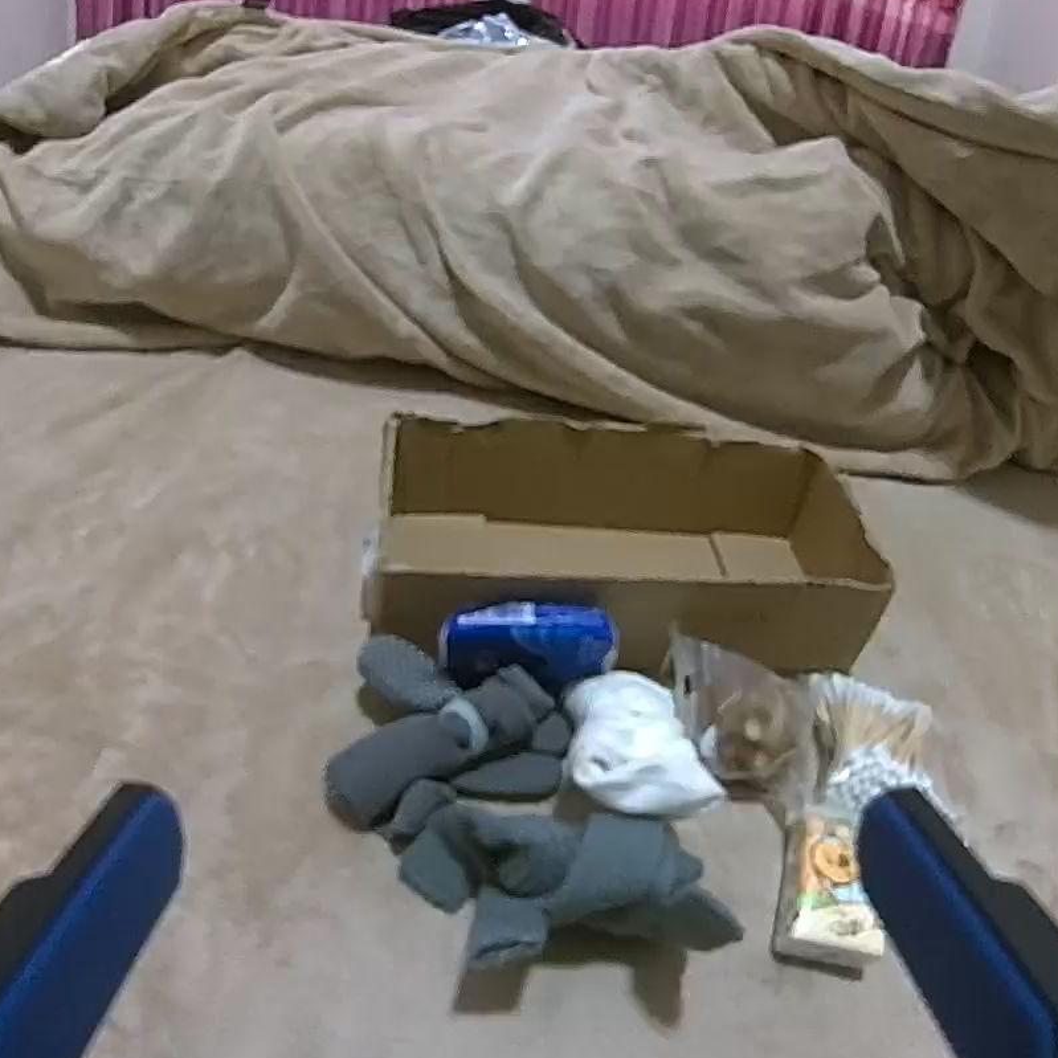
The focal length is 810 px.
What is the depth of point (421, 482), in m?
0.447
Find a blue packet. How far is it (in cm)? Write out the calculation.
Location: (554, 640)
Edges: (438, 640), (614, 653)
Span in the image = √((614 - 438)² + (653 - 640)²) = 176 px
Actual span ≈ 7.6 cm
Distance = focal length · actual span / span in the image = 810 · 7.6 / 176 = 35.0 cm
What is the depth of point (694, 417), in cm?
55.4
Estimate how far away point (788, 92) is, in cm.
58.7
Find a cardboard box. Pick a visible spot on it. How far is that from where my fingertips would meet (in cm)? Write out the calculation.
Where the fingertips would meet: at (511, 780), depth ≈ 13.1 cm
Cardboard box: at (736, 544), depth ≈ 48.1 cm
Forward = object depth - fingertip depth = 48.1 - 13.1 = 35.0 cm
Right of the fingertips ≈ 13.6 cm
Down from the fingertips ≈ -4.9 cm
Straight-line distance = √(forward² + right² + down²) = √(35.0² + 13.6² + (-4.9)²) = 37.9 cm
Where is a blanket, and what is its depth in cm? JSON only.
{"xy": [943, 276], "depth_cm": 54.7}
